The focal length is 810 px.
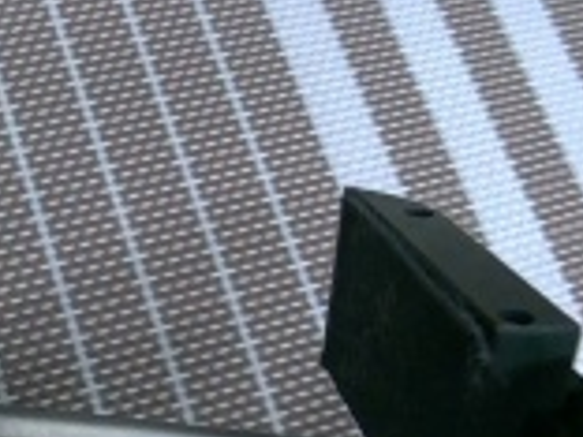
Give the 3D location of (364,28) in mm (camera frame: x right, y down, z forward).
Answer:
(12, -34, 157)

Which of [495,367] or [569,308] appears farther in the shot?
[569,308]

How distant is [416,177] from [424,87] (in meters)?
0.018

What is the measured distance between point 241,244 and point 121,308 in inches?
0.89

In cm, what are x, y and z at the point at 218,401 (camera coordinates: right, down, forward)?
(-1.1, 2.8, 12.1)

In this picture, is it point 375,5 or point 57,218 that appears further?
point 375,5

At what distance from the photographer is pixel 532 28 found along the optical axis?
171 mm

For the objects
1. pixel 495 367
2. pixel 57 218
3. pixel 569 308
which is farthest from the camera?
pixel 569 308

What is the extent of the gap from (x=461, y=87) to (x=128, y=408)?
8.6 cm

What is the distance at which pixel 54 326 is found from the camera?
0.116 meters

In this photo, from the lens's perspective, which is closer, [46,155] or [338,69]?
[46,155]

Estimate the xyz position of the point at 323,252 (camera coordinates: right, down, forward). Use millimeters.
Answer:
(4, 6, 137)

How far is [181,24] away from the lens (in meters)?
0.144

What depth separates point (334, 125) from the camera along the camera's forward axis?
5.79 inches

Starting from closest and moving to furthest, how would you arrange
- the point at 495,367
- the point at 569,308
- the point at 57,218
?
the point at 495,367 < the point at 57,218 < the point at 569,308

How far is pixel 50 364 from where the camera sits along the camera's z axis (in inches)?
4.49

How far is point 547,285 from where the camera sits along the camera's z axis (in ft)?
0.491

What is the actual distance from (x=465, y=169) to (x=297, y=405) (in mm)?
54

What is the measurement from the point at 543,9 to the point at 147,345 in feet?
0.344

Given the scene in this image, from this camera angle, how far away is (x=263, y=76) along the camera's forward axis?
0.478 feet

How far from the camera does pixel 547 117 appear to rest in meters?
0.164

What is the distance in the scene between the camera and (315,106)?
147 mm
